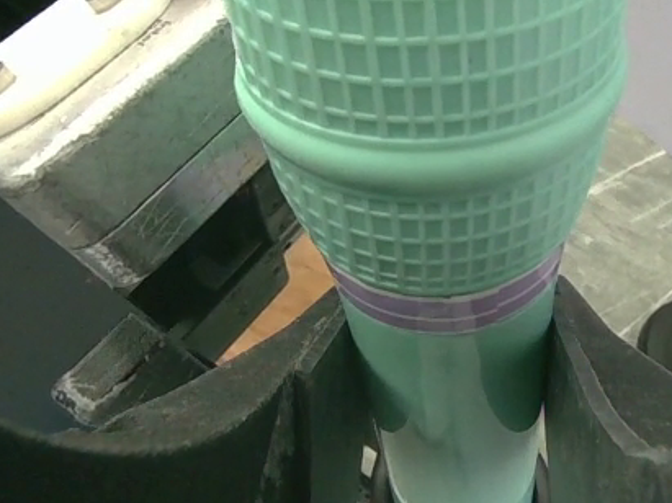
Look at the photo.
[request] Which is nearest the camera out of the microphone at 432,59 and pixel 399,275?
A. the microphone at 432,59
B. pixel 399,275
[reply] A
[request] The microphone at 432,59 and pixel 399,275: distance?
A. 30 millimetres
B. 15 millimetres
C. 8 millimetres
[reply] A
[request] From where this photo was taken, how far away is pixel 290,51?
A. 67 millimetres
B. 140 millimetres
[reply] A
[request] What depth does the camera see pixel 291,59 at?
A. 68 millimetres
B. 127 millimetres
C. 36 millimetres
[reply] A
